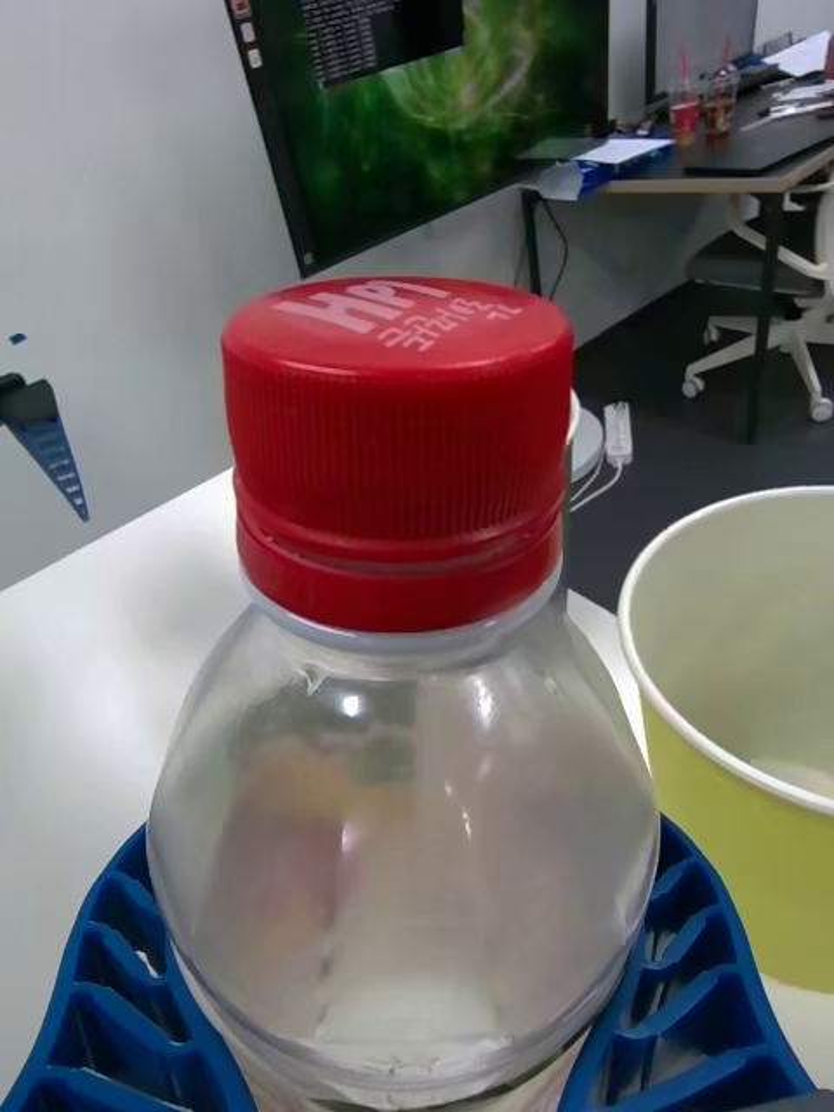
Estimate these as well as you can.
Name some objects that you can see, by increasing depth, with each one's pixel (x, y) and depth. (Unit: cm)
- yellow paper cup: [727, 619]; 42.2 cm
- large monitor screen: [379, 120]; 147.6 cm
- black desk: [668, 176]; 178.0 cm
- white office chair: [805, 263]; 187.2 cm
- plastic drink cup: [720, 94]; 190.9 cm
- white paper sheet: [617, 150]; 192.9 cm
- plastic drink cup: [683, 103]; 195.6 cm
- large monitor screen: [690, 39]; 213.4 cm
- white power strip: [617, 417]; 219.9 cm

